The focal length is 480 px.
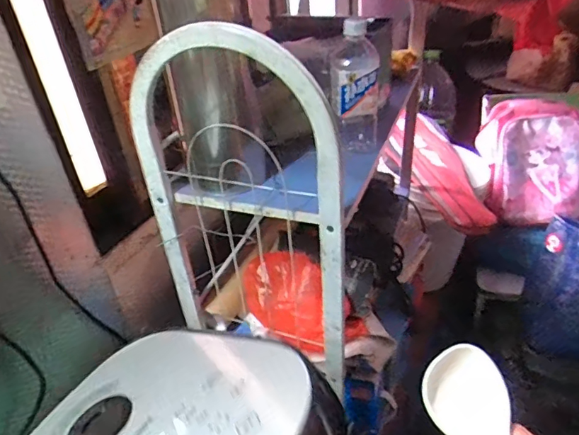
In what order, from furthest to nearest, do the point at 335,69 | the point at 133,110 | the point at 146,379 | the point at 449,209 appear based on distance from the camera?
the point at 449,209 → the point at 335,69 → the point at 133,110 → the point at 146,379

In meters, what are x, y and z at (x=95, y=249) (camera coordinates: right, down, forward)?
(-0.311, 0.050, 0.775)

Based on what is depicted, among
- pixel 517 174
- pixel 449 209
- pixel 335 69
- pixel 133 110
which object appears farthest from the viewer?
pixel 517 174

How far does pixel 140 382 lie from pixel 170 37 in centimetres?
37.6

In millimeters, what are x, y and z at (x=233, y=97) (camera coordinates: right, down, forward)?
(-77, -164, 660)

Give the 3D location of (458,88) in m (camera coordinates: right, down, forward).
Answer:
(0.806, -0.617, 2.309)

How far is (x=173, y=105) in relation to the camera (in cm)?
66.7

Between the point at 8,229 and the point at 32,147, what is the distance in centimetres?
11.4

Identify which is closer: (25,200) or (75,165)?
(25,200)

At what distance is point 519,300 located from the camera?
1479 millimetres

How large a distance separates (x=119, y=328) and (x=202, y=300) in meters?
0.154

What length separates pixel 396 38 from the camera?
1155 mm

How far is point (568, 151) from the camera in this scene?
1634 millimetres

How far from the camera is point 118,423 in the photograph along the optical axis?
43.2 cm

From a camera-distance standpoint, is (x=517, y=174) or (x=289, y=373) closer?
(x=289, y=373)

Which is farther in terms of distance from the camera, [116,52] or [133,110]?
[116,52]

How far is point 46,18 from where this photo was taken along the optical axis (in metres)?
0.658

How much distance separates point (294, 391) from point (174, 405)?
0.375 feet

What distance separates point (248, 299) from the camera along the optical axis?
0.869 metres

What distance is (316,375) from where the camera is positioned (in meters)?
0.409

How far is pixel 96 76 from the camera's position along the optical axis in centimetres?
70.9

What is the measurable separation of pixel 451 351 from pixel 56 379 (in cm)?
62.1

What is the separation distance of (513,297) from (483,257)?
182 millimetres
